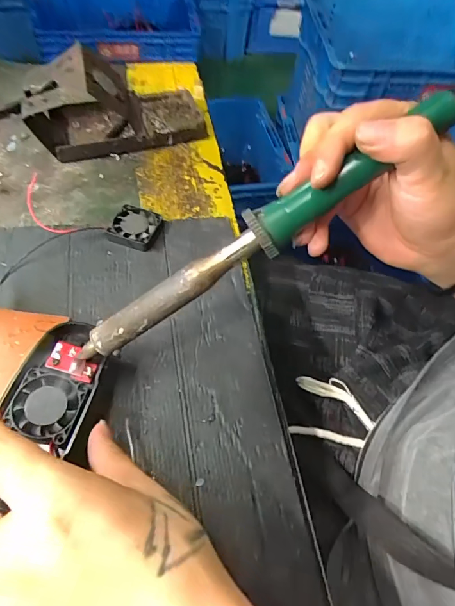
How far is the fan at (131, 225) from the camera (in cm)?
35.8
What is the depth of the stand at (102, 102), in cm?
40.3
